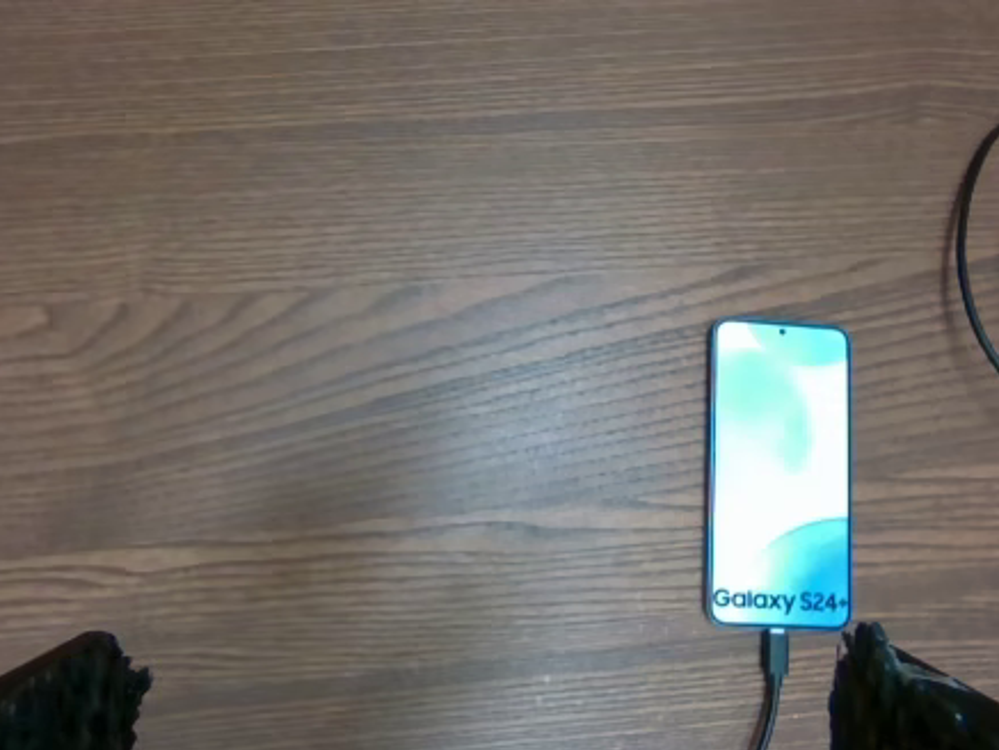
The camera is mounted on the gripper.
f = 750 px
* **the phone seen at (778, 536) lateral side vs the fingertips:** right
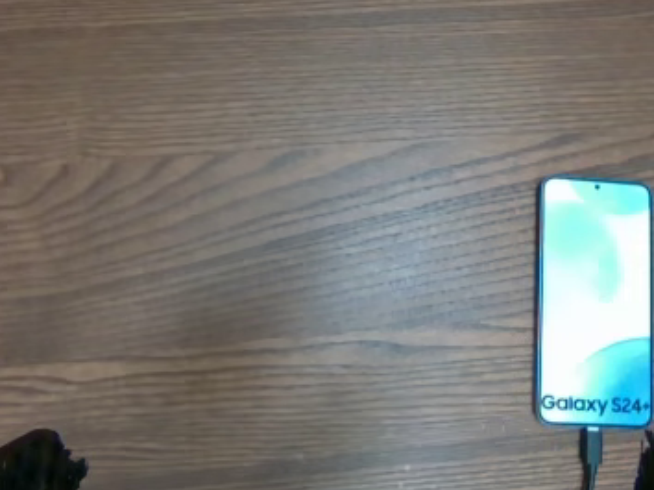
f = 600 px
* **the phone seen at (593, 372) lateral side vs the fingertips:** right
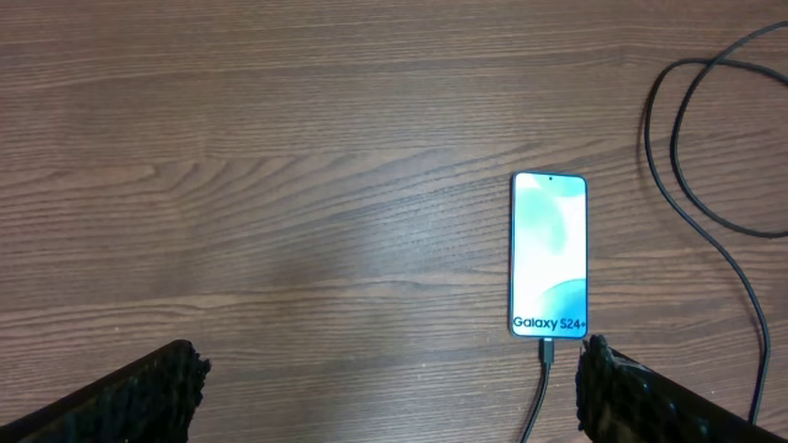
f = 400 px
* **the phone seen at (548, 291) lateral side vs the fingertips:** right
